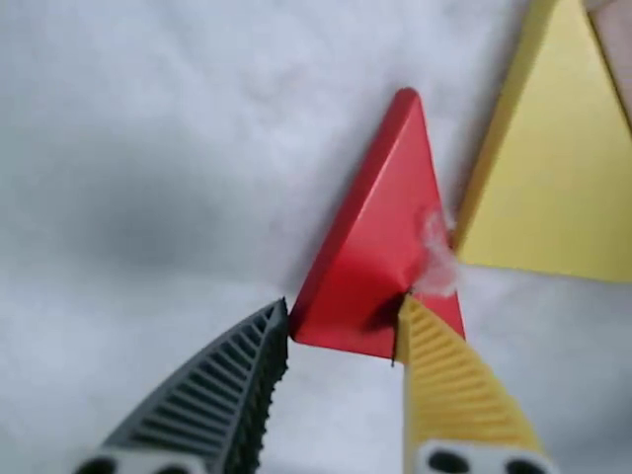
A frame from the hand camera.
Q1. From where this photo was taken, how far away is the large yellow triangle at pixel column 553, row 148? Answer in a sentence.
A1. It's roughly 0.109 meters from the lens.

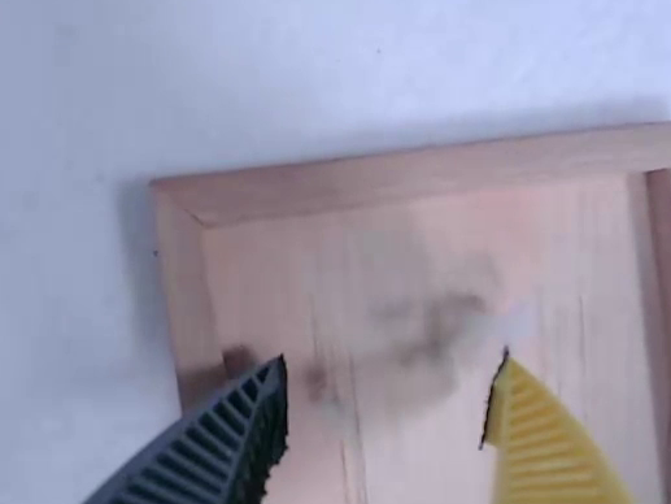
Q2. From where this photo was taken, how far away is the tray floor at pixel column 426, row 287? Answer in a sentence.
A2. It's roughly 0.131 meters from the lens.

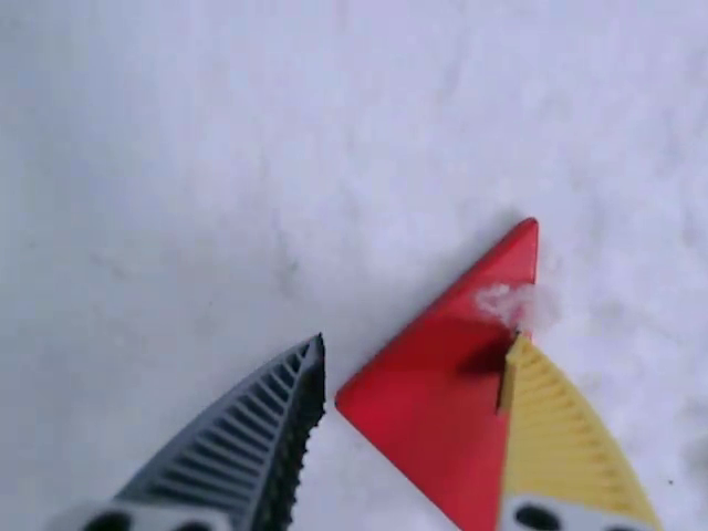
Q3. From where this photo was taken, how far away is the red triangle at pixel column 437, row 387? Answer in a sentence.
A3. It's roughly 0.127 meters from the lens.

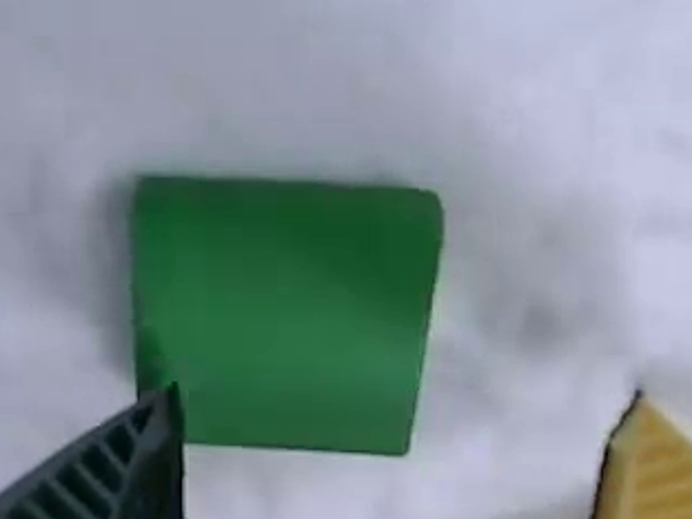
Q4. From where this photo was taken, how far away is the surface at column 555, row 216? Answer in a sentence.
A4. It's roughly 0.127 meters from the lens.

